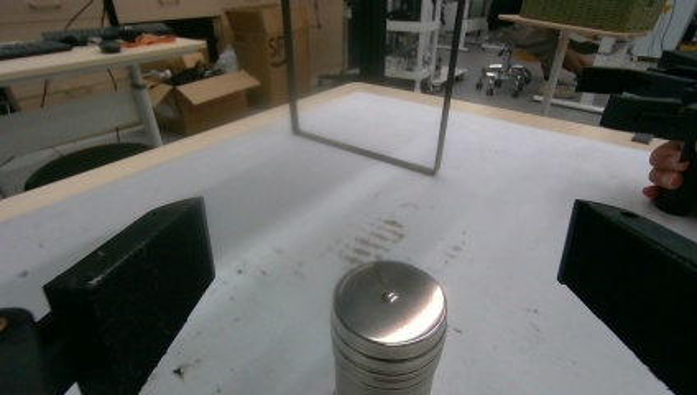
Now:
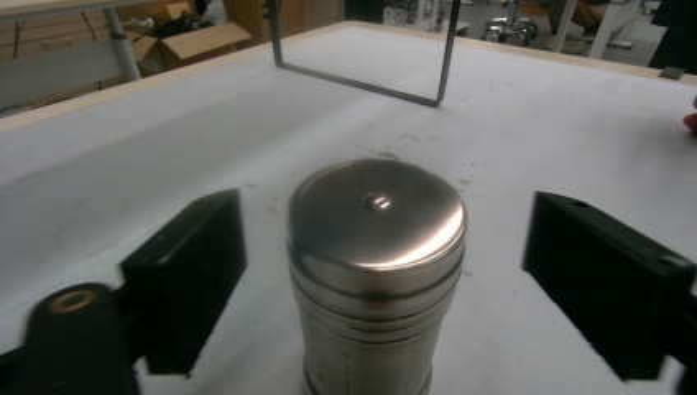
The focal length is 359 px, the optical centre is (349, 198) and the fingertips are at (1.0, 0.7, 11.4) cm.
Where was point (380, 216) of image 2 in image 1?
[391, 307]
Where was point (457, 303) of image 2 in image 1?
[448, 356]
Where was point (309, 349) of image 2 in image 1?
[339, 393]
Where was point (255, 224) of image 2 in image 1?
[285, 287]
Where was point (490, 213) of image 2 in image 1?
[477, 276]
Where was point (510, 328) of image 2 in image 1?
[491, 377]
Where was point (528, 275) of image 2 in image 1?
[506, 333]
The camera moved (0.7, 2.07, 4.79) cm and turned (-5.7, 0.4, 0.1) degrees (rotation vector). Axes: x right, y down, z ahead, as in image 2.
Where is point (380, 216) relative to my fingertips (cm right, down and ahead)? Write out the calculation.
Same point in image 1: (391, 307)
Lens distortion: small
Corrected for the turn = (391, 307) rotated by (5.7, -0.4, -0.1) degrees = (388, 269)
Disparity in y = 269 − 216 = 53 px
Pixels from centre = 269 − 198 = 71 px
Depth = (focal length × move down − pixels from centre × move ahead) / disparity = (359 × 2.07 − 71 × 4.79) / 53 = (743.13 − 340.09) / 53 = 403.04 / 53 = 7.6 cm
Right of the camera = (x − centre x) × depth / focal length = (380 − 349) × 7.6 / 359 = 0.7 cm
Down from the camera = (y − centre y) × depth / focal length = (216 − 198) × 7.6 / 359 = 0.4 cm
From the fingertips = (right, down, depth) − fingertips = (0.7, 0.4, 7.6) − (1.0, 0.7, 11.4) = (-0.3, -0.3, -3.8) cm
Between the fingers? maybe
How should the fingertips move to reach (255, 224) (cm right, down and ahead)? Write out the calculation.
Same point in image 1: (285, 287)
Lens distortion: small
Corrected for the turn = (285, 287) rotated by (5.7, -0.4, -0.1) degrees = (284, 250)
Disparity in x = 284 − 255 = 29 px
Pixels from centre = 284 − 349 = -65 px
Depth = (focal length × move right − pixels from centre × move ahead) / disparity = (359 × 0.7 − (-65) × 4.79) / 29 = (251.3 − (-311.35)) / 29 = 562.65 / 29 = 19.4 cm
Right of the camera = (x − centre x) × depth / focal length = (255 − 349) × 19.4 / 359 = -5.1 cm
Down from the camera = (y − centre y) × depth / focal length = (224 − 198) × 19.4 / 359 = 1.4 cm
From the fingertips = (right, down, depth) − fingertips = (-5.1, 1.4, 19.4) − (1.0, 0.7, 11.4) = (-6.1, 0.7, 8.0) cm
Between the fingers? no
